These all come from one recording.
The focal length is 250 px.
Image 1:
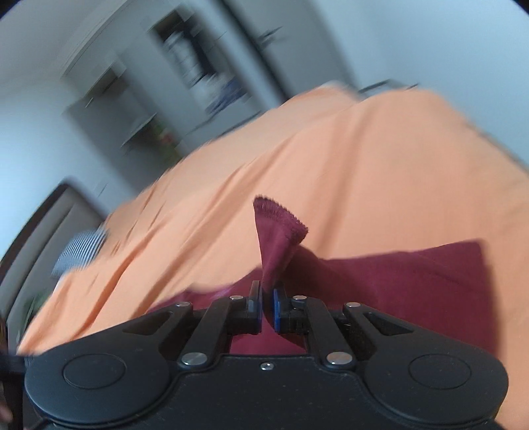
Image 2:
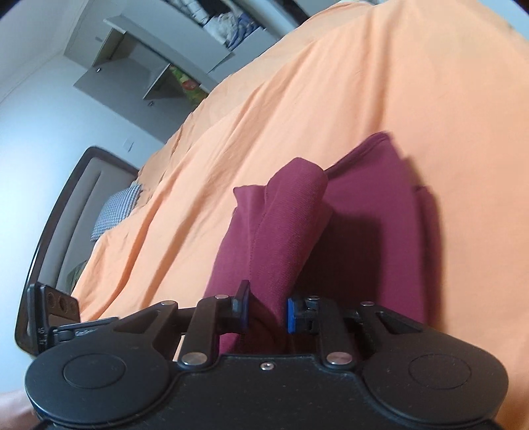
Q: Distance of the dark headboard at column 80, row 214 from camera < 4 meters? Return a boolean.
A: True
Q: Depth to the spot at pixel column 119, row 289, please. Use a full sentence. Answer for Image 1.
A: The distance from the camera to the spot at pixel column 119, row 289 is 0.57 meters.
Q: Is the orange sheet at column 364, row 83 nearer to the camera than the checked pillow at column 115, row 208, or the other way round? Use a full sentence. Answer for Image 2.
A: Of the checked pillow at column 115, row 208 and the orange sheet at column 364, row 83, the lower depth value goes to the orange sheet.
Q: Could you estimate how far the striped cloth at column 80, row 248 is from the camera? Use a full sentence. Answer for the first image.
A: The z-distance from the camera to the striped cloth at column 80, row 248 is 1.33 meters.
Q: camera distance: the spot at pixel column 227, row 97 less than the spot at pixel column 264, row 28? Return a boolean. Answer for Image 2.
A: True
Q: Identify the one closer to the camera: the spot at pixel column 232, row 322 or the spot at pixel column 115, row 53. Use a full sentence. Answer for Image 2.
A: Between the spot at pixel column 115, row 53 and the spot at pixel column 232, row 322, the nearer to the camera turns out to be the spot at pixel column 232, row 322.
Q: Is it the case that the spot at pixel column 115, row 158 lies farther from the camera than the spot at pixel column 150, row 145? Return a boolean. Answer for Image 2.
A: False
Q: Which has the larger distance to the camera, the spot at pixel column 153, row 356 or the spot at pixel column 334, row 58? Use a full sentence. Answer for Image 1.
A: Of the spot at pixel column 153, row 356 and the spot at pixel column 334, row 58, the camera is farther from the spot at pixel column 334, row 58.
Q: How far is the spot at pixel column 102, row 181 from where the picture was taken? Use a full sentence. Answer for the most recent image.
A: The scene depth at the spot at pixel column 102, row 181 is 1.77 meters.
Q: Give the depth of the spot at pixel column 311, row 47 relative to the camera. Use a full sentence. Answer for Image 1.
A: The camera is separated from the spot at pixel column 311, row 47 by 1.87 meters.
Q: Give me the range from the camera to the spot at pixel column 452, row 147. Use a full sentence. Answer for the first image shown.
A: The spot at pixel column 452, row 147 is at a depth of 0.31 meters.
